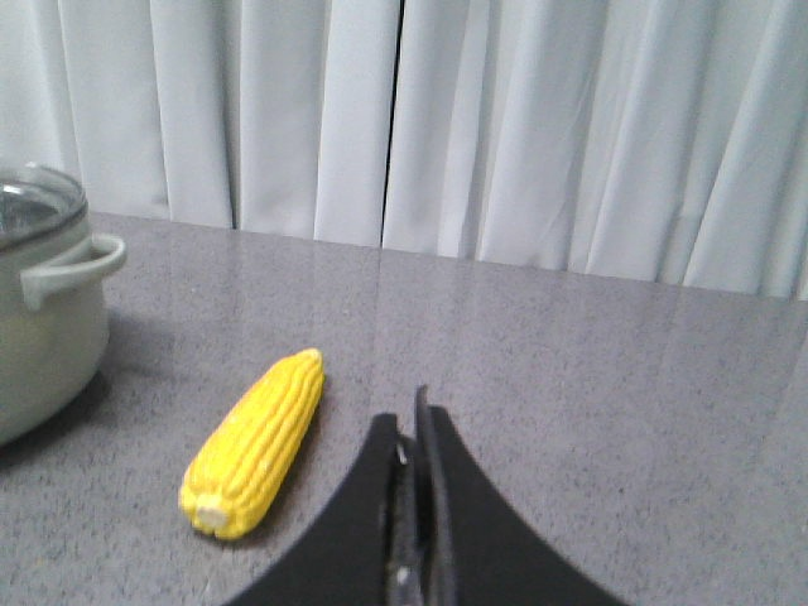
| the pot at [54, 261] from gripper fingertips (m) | 0.33 |
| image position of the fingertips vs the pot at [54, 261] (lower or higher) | lower |
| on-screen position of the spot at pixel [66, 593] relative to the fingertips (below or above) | below |
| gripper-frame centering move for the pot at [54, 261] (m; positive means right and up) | -0.21, -0.05 |
